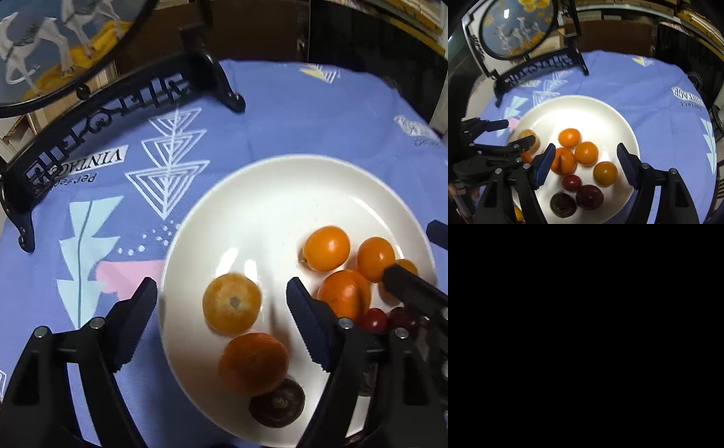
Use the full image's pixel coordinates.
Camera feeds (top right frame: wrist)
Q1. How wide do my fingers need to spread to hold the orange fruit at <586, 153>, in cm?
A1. Something like 3.7cm.

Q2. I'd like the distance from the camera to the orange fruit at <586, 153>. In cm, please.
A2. It's about 14.7cm away.

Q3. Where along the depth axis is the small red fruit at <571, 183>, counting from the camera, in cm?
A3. Maybe 13.0cm.

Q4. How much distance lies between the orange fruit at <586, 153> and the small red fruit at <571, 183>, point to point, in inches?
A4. About 2.0in apart.

